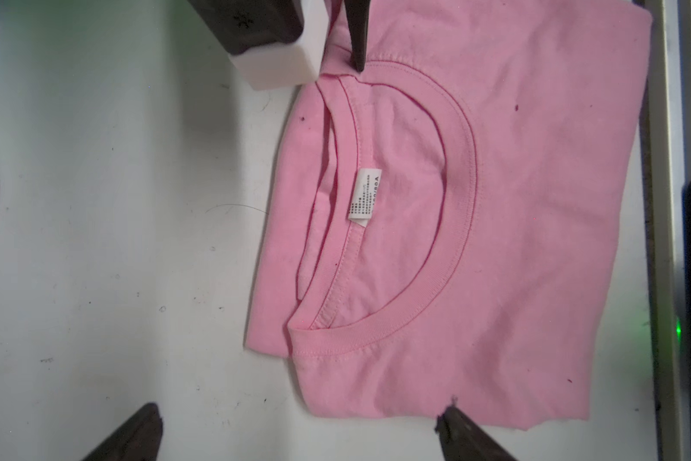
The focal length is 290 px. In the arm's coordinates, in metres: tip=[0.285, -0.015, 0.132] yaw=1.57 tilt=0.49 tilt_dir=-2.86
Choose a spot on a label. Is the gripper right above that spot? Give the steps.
Label: at (366, 186)
Spot straight below the gripper: (327, 328)
Gap right in the picture ~ 0.027 m
Gap up in the picture ~ 0.093 m
Picture right, in the arm's axes = (cos(yaw), sin(yaw)) = (cos(1.57), sin(1.57)) = (0.001, 1.000)
Picture up, in the arm's axes = (-sin(yaw), cos(yaw)) = (-1.000, 0.001)
Move = gap right * picture right + gap up * picture up = 0.027 * (0.001, 1.000) + 0.093 * (-1.000, 0.001) = (-0.093, 0.027) m
Goal = tip + move = (0.285, -0.015) + (-0.093, 0.027) = (0.192, 0.012) m
Length of the move = sqrt((-0.093)**2 + 0.027**2) = 0.097 m
Lined up (within 0.02 m)? 0.097 >= 0.02, so no
